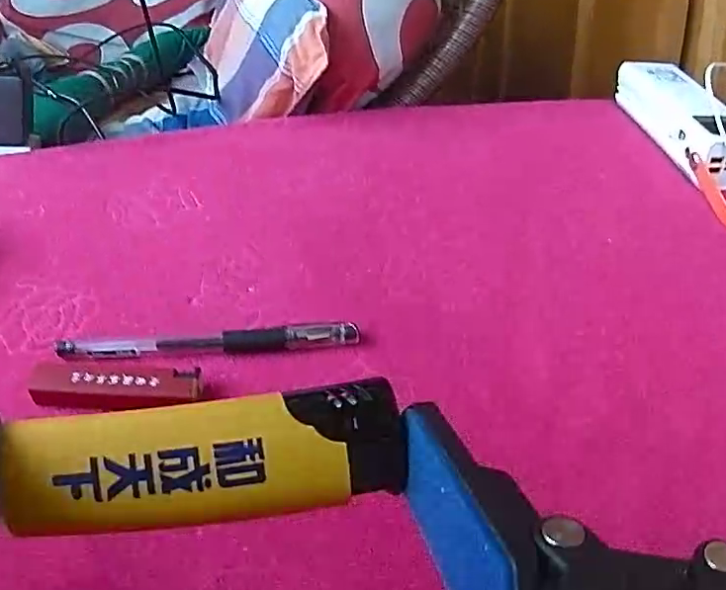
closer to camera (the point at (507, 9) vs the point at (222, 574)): The point at (222, 574)
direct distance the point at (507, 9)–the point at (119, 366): 70.9 centimeters
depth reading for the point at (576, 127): 46.4 centimeters
